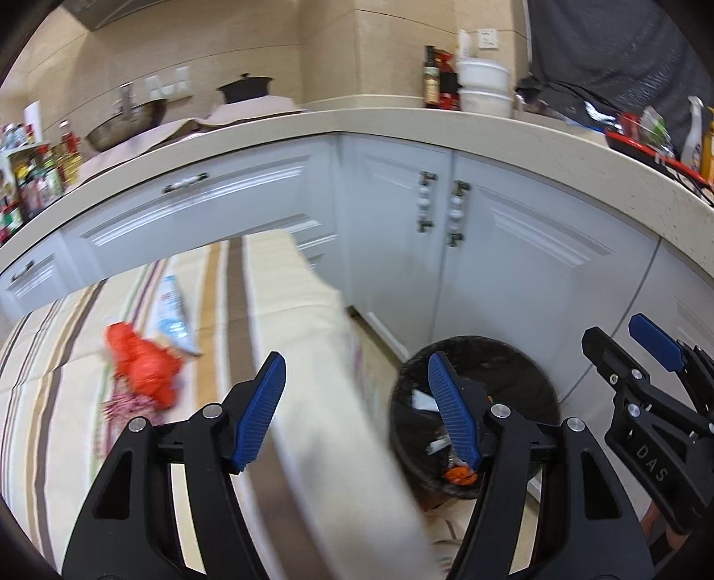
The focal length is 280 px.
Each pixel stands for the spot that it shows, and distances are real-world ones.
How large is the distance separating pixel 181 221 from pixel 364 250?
0.512 m

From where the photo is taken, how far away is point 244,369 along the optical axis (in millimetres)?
209

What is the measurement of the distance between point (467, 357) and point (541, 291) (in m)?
0.179

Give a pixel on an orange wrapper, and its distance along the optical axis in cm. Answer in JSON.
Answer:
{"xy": [143, 362], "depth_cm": 15.9}

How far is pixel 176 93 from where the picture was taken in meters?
0.684

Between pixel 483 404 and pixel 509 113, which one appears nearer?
pixel 483 404

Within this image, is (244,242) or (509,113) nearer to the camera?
(244,242)

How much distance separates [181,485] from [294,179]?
2.308ft

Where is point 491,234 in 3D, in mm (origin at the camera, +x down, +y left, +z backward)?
(-87, -212, -396)

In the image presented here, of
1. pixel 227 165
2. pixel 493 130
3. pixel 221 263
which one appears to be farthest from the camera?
pixel 227 165

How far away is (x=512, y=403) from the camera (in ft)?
1.290

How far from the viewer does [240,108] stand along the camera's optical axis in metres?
0.614

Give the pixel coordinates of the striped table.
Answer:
(54,366)

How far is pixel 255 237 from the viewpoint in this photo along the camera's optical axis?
0.413 m

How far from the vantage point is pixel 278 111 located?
0.644 metres

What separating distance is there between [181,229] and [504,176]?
2.272 feet

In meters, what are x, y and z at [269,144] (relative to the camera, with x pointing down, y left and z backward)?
(-0.357, 0.219, -0.591)

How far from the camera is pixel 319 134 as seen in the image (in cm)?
64.2

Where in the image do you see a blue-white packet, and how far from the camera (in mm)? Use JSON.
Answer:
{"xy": [172, 312], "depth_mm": 224}

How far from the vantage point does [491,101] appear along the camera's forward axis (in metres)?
0.613
